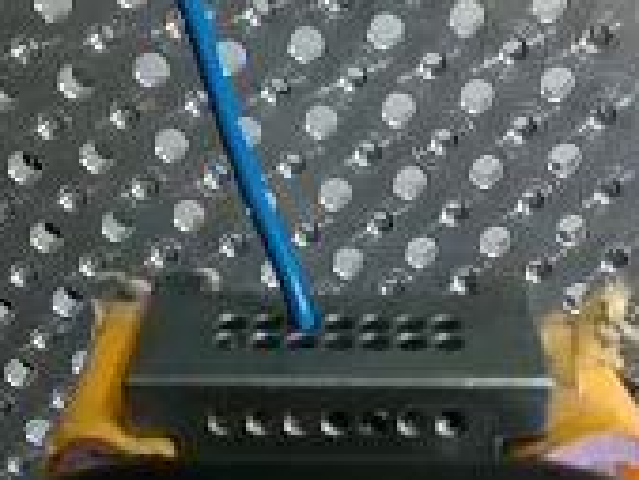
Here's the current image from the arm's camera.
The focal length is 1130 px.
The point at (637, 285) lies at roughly 30.5cm from the camera.
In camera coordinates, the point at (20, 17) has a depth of 28.8cm.
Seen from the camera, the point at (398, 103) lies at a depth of 29.0cm.
